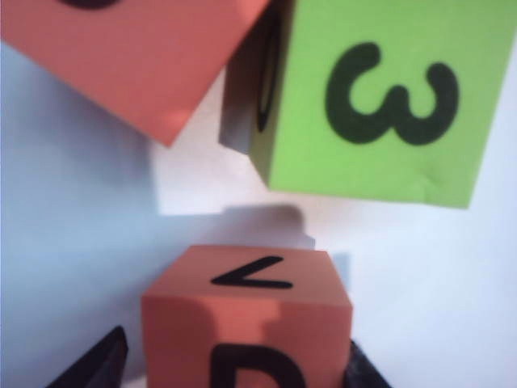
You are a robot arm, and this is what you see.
Prompt: Looking through the gripper camera, what's the vertical distance between the gripper's aim line and the red-orange block at pixel (146,58) in centimeters? Tell me briefly.
Response: About 7 centimetres up.

Prompt: Left or right of the gripper: the red-orange block at pixel (146,58)? Tell me briefly.
Response: Left, that's it.

